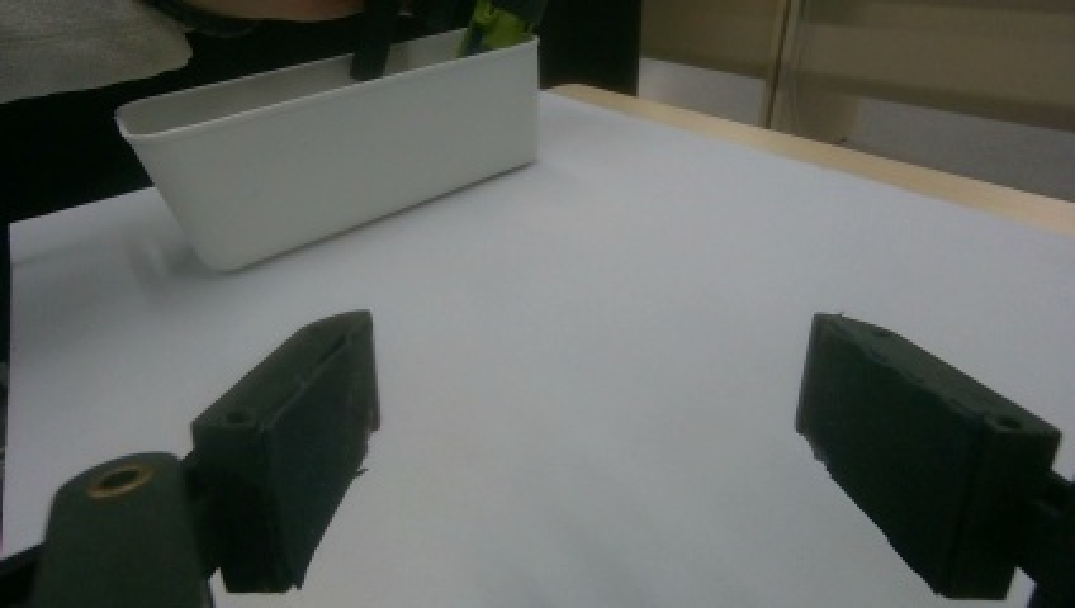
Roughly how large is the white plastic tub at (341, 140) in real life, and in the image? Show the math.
Actual size ≈ 25.6 cm
Opposite edges: (160, 190), (537, 106)
Size in the image = sqrt((537 - 160)^2 + (190 - 106)^2) = 386 px
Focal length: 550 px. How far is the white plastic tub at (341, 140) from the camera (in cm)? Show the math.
Distance = focal length * actual size / size in the image = 550 * 25.6 / 386 = 36.5 cm
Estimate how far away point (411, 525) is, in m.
0.20
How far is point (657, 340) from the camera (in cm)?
27.2
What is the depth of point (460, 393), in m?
0.25
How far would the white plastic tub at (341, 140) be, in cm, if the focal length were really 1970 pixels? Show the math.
Distance = focal length * actual size / size in the image = 1970 * 25.6 / 386 = 130.7 cm
